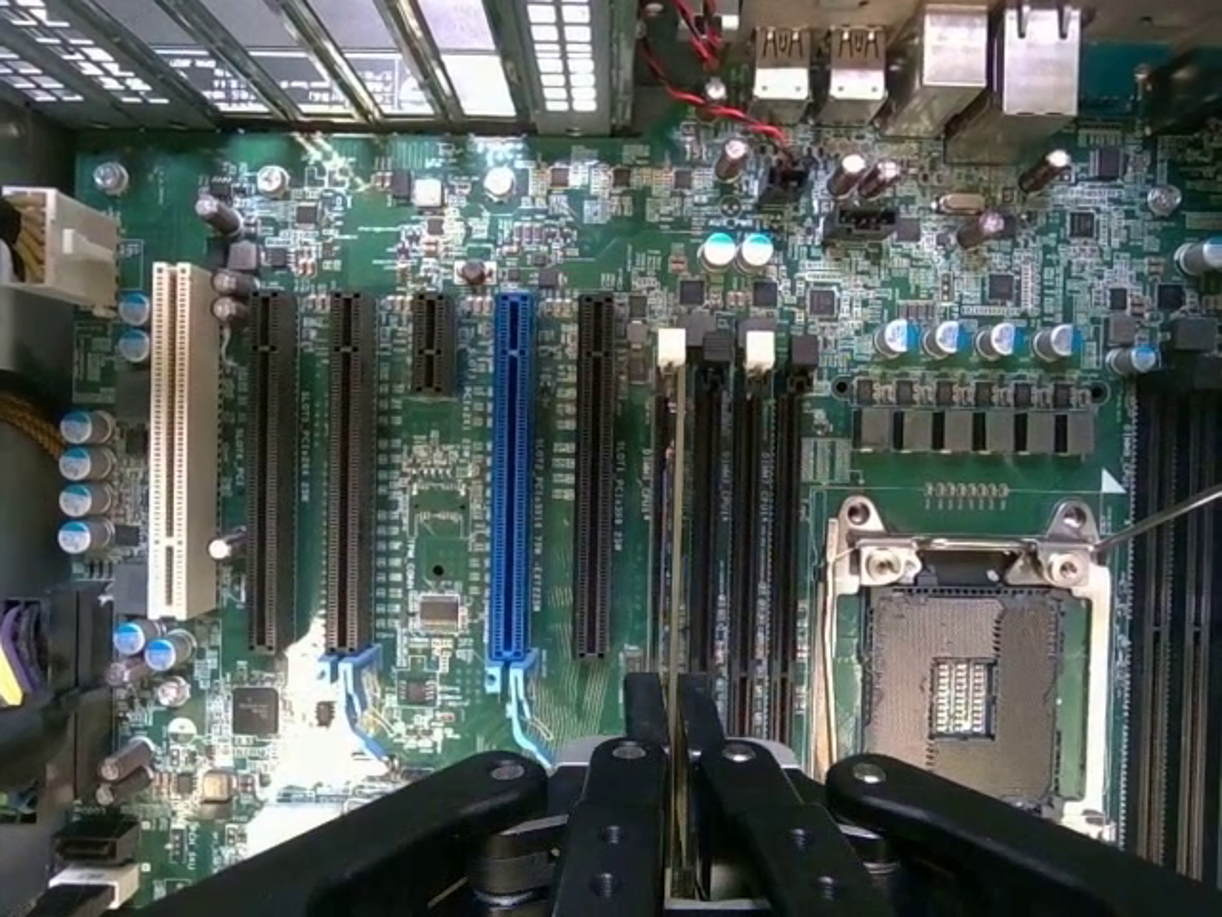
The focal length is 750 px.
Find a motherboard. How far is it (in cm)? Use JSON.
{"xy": [548, 419], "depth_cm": 19.4}
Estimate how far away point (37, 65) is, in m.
0.164
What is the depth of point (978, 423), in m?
0.189
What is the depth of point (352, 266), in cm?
19.4
